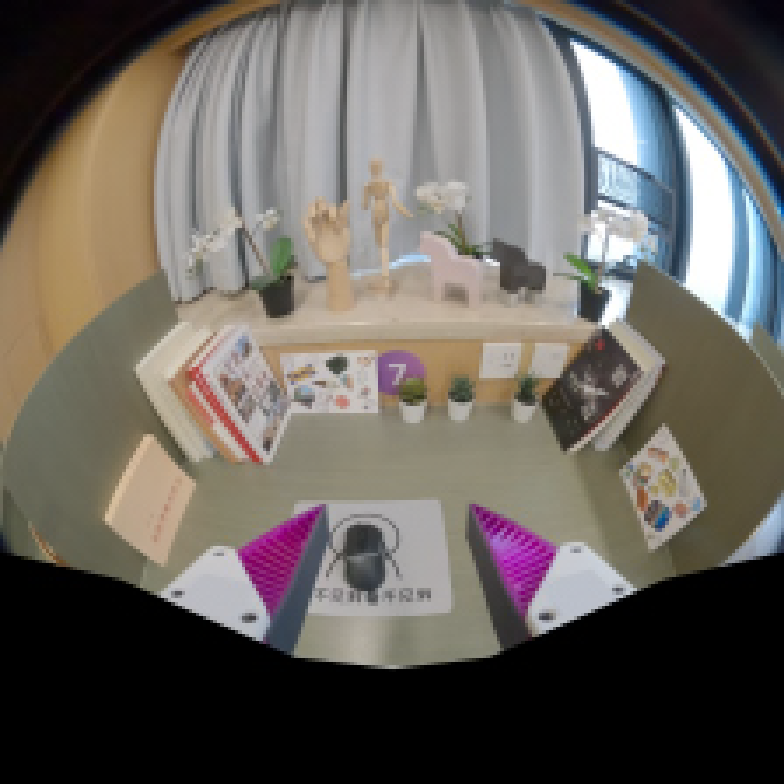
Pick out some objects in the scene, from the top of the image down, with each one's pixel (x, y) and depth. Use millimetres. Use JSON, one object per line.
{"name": "wooden mannequin figure", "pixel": [379, 190], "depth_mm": 559}
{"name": "potted white orchid", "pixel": [432, 197], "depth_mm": 548}
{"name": "wooden hand model", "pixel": [327, 225], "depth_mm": 518}
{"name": "pink animal figurine", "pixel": [446, 264], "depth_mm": 585}
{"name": "black animal figurine", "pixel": [519, 274], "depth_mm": 576}
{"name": "potted white orchid", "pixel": [274, 285], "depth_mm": 579}
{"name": "potted white orchid", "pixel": [596, 299], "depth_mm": 544}
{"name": "book", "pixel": [649, 362], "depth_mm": 419}
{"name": "purple round sign", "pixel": [397, 365], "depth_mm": 636}
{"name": "book", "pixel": [600, 376], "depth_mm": 519}
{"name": "book", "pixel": [176, 376], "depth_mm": 448}
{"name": "sticker sheet", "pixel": [334, 379], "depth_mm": 650}
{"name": "small potted succulent", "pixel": [460, 393], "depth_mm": 627}
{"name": "small potted succulent", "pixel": [414, 393], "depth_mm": 626}
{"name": "small potted succulent", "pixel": [523, 404], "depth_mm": 609}
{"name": "book", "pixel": [180, 425], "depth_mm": 514}
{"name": "black computer mouse", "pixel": [362, 544], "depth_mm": 406}
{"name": "white mouse pad", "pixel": [414, 565], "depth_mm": 412}

